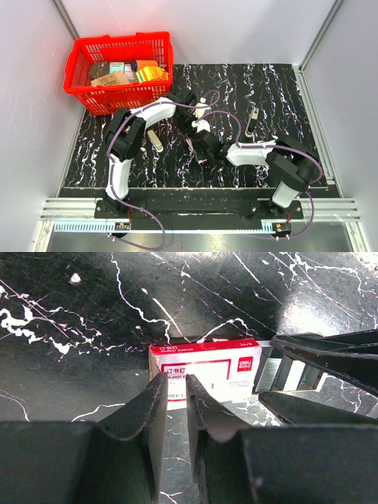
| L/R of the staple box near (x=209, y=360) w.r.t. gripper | right |
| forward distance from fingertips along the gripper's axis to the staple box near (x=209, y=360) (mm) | 11 |
